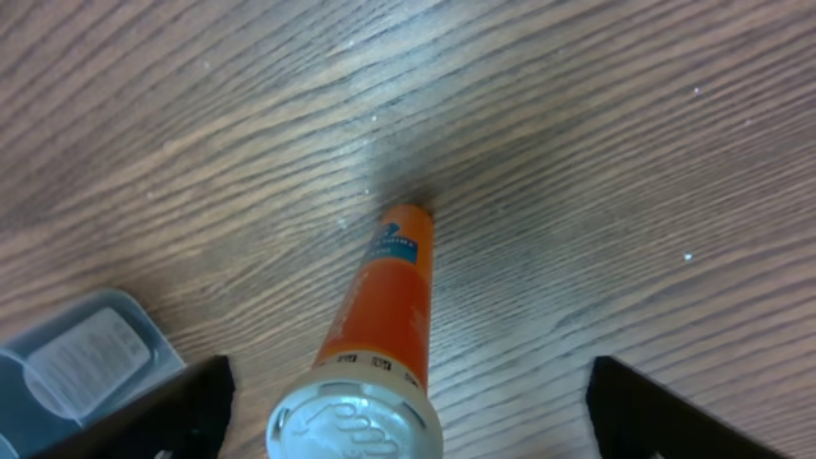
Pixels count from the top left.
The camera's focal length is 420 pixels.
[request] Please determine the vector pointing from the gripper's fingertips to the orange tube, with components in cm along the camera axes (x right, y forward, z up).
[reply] -0.5, 0.4, 1.2
